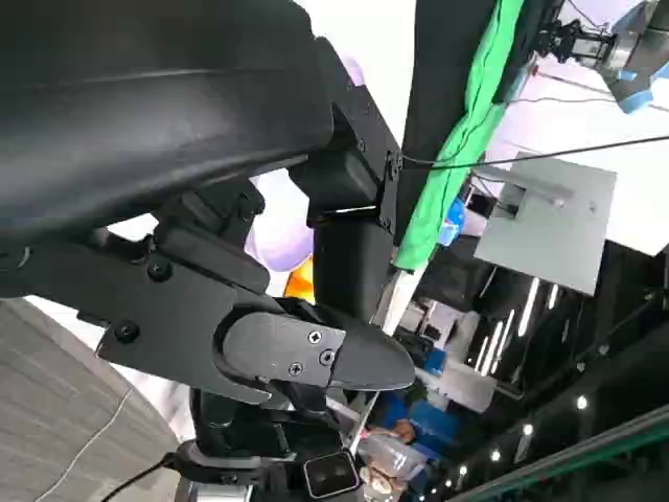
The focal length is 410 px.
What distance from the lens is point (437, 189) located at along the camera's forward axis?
0.779m

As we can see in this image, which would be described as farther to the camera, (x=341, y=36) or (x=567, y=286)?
(x=567, y=286)

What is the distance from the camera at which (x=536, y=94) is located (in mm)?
1651

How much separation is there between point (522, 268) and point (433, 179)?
23.17 inches

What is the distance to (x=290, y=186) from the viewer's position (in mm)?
382

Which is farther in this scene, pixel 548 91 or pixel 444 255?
pixel 444 255

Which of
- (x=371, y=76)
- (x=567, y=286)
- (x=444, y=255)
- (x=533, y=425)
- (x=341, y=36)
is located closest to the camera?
(x=341, y=36)

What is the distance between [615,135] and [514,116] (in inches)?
15.44

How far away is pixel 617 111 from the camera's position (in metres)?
1.579

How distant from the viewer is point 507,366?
503.8cm

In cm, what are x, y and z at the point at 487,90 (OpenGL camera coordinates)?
(25.4, 28.0, -70.3)

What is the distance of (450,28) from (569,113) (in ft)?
4.510

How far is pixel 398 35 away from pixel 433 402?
5270 millimetres

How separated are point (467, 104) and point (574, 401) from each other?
3879 millimetres

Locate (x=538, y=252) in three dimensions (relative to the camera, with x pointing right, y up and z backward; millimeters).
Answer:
(582, 0, -1200)

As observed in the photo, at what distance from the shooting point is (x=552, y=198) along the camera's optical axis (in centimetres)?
125.9

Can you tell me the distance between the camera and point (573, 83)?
156.7 cm

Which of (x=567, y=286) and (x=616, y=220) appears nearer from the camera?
(x=567, y=286)

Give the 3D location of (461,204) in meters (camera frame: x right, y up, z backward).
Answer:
(0.362, 0.144, -1.227)

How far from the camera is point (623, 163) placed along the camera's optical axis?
169.1cm

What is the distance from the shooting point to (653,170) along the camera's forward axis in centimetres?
165.9

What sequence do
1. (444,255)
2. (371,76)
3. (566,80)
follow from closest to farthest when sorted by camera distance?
1. (371,76)
2. (566,80)
3. (444,255)

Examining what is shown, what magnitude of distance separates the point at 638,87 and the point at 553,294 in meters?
3.890
